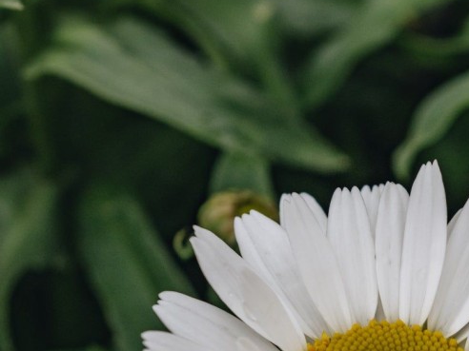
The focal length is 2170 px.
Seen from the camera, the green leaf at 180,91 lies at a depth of 37.4 centimetres.
